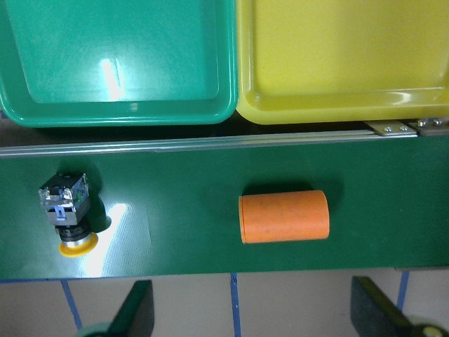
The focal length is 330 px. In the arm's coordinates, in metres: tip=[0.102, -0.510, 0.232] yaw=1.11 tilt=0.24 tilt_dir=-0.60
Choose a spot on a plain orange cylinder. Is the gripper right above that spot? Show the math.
Plain orange cylinder: at (289, 215)
Where the gripper would land: (243, 168)
Error right in the image ≈ 0.041 m
Error up in the image ≈ -0.036 m
Image right, in the arm's axes = (cos(yaw), sin(yaw)) = (cos(1.11), sin(1.11)) = (0.445, 0.896)
Image up, in the arm's axes = (-sin(yaw), cos(yaw)) = (-0.896, 0.445)
Move = error right × image right + error up × image up = 0.041 × (0.445, 0.896) + (-0.036) × (-0.896, 0.445) = (0.051, 0.021) m
Target = tip + move = (0.102, -0.510) + (0.051, 0.021) = (0.153, -0.489) m
Length of the move = √(0.051² + 0.021²) = 0.055 m
Lined up (within 0.02 m)? 0.055 ≥ 0.02, so no
